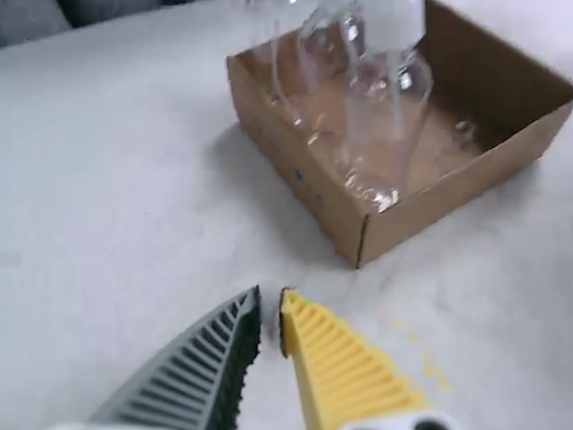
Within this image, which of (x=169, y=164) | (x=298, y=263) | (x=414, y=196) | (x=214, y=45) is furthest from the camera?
(x=214, y=45)

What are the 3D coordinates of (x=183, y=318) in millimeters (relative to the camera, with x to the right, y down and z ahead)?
(-56, 57, 231)

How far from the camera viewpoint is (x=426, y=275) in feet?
0.77

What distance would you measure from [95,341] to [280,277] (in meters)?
0.10

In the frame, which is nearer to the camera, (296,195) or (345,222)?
(345,222)

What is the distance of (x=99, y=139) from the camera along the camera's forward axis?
321 millimetres

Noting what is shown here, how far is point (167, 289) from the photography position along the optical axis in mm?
242

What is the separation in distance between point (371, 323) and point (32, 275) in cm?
20.2

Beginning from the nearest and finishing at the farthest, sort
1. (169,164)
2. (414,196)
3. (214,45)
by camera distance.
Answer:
(414,196)
(169,164)
(214,45)

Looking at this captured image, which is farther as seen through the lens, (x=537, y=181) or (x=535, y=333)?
(x=537, y=181)

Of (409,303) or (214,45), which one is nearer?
(409,303)

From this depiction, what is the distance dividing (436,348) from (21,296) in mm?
233

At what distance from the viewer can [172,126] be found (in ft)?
1.06

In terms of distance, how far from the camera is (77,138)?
0.32 m

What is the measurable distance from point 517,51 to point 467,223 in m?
0.11

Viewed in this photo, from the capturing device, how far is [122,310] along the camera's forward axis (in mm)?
237

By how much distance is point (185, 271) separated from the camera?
0.813 feet

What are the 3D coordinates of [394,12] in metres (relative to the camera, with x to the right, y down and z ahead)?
(0.040, -0.075, 0.156)

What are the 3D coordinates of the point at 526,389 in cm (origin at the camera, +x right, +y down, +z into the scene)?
(11.2, 8.1, 19.5)

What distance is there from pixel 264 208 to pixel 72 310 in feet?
0.41

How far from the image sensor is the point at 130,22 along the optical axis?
16.33 inches

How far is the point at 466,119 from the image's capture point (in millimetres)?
291

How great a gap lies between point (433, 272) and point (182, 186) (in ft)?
0.56
